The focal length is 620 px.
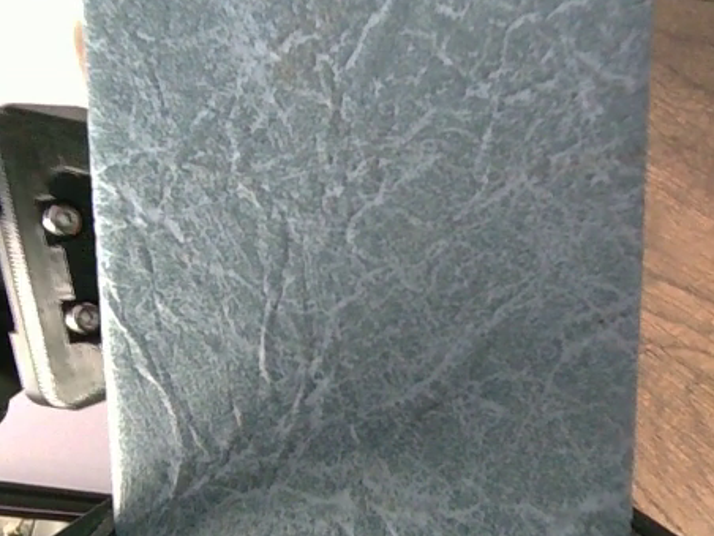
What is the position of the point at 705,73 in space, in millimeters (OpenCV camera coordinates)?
(204, -113, 365)

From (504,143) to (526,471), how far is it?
40mm

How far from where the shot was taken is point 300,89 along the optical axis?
74 mm

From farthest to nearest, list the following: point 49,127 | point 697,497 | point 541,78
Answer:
1. point 697,497
2. point 49,127
3. point 541,78

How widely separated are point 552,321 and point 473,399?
0.044ft

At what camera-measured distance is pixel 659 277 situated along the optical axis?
34.7cm

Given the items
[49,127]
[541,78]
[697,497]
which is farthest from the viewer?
[697,497]

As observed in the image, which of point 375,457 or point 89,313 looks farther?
point 89,313

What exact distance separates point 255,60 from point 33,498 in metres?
0.791

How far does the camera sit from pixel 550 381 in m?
0.074

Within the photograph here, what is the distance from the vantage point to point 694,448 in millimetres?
299

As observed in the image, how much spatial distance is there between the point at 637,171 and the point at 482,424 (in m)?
0.036

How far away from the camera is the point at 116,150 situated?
0.075m

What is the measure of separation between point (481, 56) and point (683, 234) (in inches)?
12.47

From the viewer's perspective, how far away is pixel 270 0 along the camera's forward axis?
0.243 feet

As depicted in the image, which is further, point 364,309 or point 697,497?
point 697,497

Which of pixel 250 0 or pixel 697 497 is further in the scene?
pixel 697 497

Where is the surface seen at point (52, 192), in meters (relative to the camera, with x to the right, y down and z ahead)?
(-0.063, -0.016, 0.129)

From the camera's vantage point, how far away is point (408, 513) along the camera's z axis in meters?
0.075

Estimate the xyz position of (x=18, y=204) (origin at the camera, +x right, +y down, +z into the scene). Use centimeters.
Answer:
(-7.0, -1.3, 12.8)

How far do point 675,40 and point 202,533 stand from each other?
1.383ft

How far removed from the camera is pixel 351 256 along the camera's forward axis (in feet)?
0.244

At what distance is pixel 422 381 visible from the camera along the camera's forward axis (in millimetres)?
75
